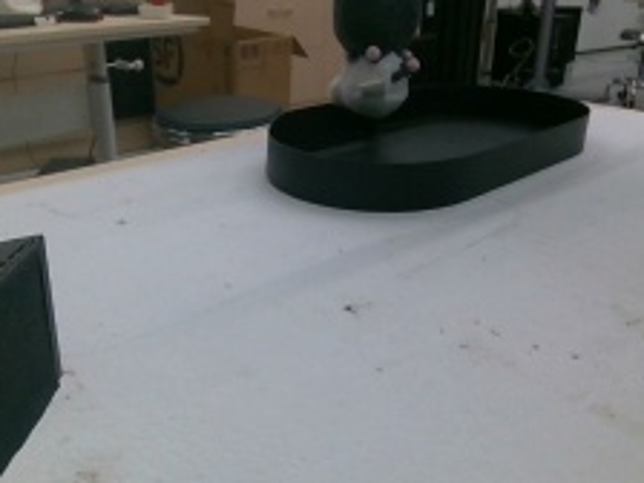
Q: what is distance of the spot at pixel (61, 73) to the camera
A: about 2.026 meters
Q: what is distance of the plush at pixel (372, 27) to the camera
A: about 0.446 meters
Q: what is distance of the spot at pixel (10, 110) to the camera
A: about 1.754 meters
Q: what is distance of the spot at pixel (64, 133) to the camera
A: about 1.940 meters
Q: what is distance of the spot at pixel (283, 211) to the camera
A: about 0.369 meters
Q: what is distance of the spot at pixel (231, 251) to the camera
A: about 0.316 meters
